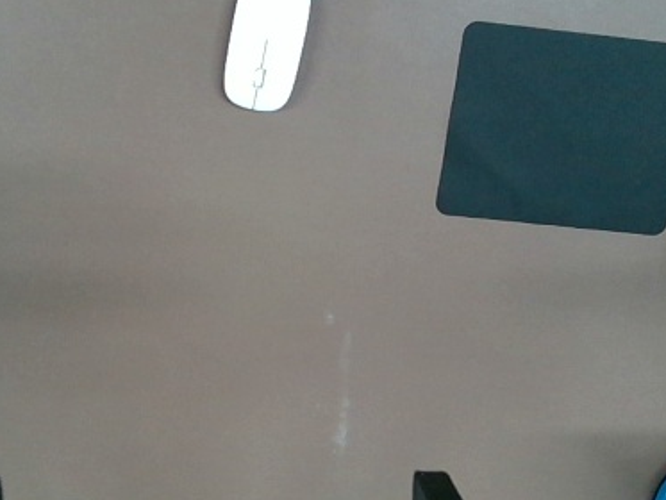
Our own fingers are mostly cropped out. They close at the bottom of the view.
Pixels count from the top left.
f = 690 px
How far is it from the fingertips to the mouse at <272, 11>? 17.6in
